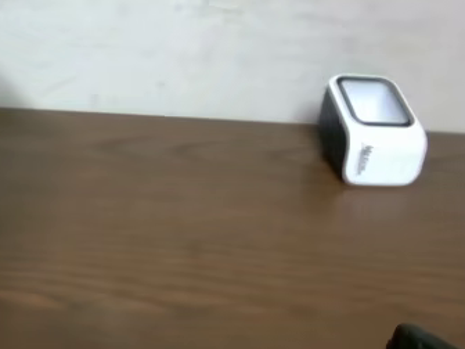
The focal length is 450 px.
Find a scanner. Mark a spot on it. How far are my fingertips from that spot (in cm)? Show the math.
Where the fingertips would meet: at (164, 348), depth ≈ 9.5 cm
Scanner: at (372, 132), depth ≈ 46.7 cm
Ahead = object depth - fingertip depth = 46.7 - 9.5 = 37.2 cm
Right of the fingertips ≈ 21.4 cm
Down from the fingertips ≈ -9.4 cm
Distance = √(ahead² + right² + down²) = √(37.2² + 21.4² + (-9.4)²) = 43.9 cm
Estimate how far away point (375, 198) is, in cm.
47.3
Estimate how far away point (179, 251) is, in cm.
37.8
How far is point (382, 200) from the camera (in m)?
0.472
